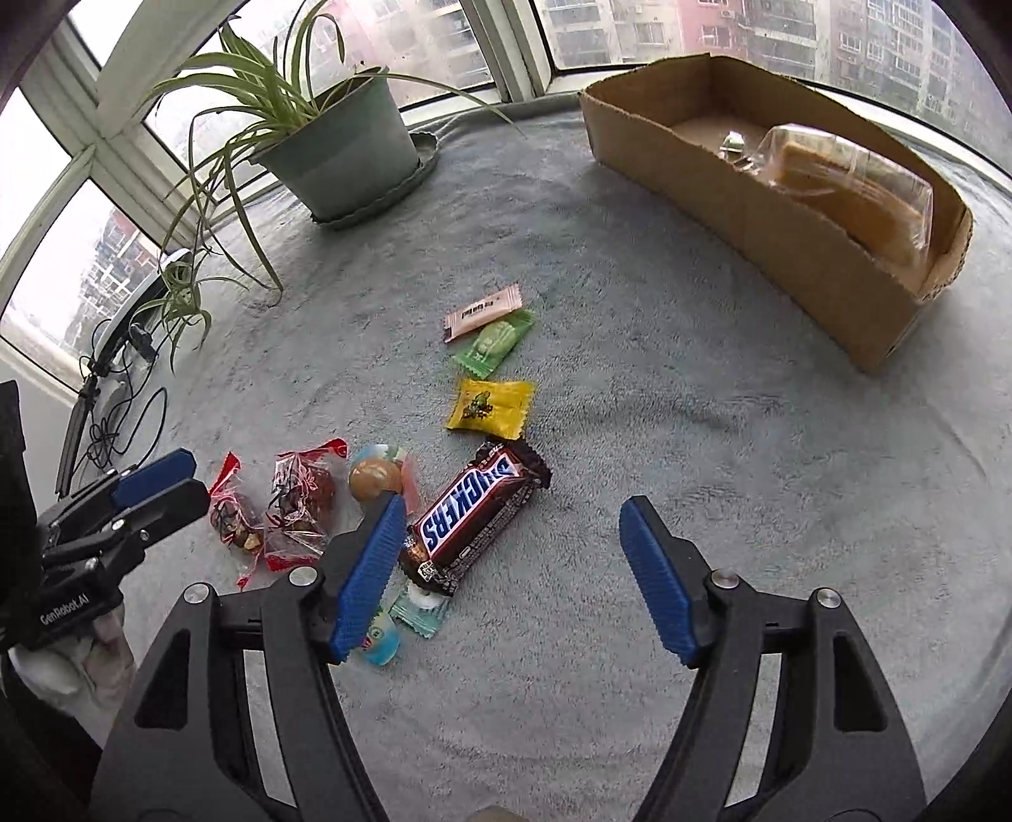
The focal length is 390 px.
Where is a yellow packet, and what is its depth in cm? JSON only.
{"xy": [486, 406], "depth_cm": 17.8}
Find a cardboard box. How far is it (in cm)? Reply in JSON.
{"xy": [806, 255], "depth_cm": 13.3}
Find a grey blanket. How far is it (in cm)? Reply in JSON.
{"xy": [687, 386], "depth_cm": 16.5}
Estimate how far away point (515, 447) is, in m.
0.166
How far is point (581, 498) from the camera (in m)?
0.162
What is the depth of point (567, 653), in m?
0.134
